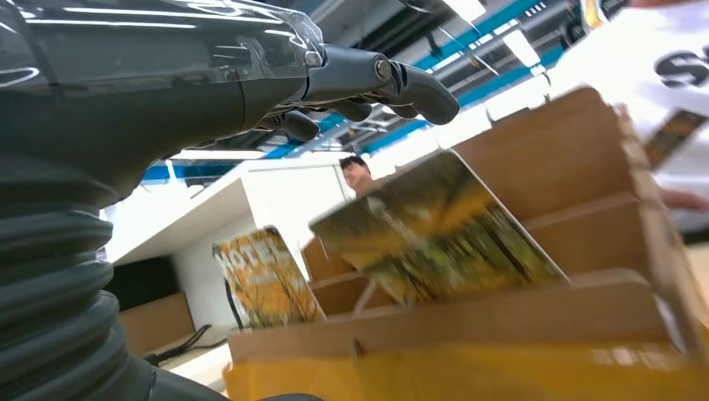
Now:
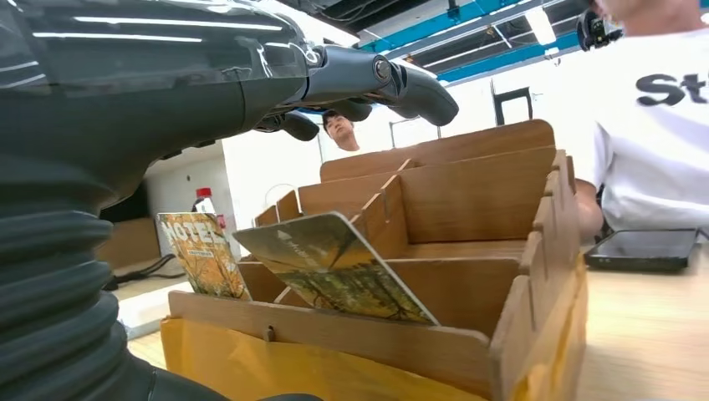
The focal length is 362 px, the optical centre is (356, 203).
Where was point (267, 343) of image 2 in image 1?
[355, 361]
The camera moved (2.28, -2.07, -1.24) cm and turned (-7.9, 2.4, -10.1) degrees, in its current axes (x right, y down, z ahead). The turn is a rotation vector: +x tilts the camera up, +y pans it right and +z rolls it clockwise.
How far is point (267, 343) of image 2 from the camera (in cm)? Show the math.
Same point in image 1: (355, 361)
Lens distortion: small
Corrected for the turn = (355, 361) rotated by (7.9, -2.4, 10.1) degrees = (318, 301)
Disparity in x = 318 - 267 = 51 px
Pixels from centre = 318 - 356 = -38 px
Depth = (focal length * move right - pixels from centre * move ahead) / disparity = (362 * 2.28 - (-38) * (-1.24)) / 51 = (825.36 - 47.12) / 51 = 778.24 / 51 = 15.3 cm
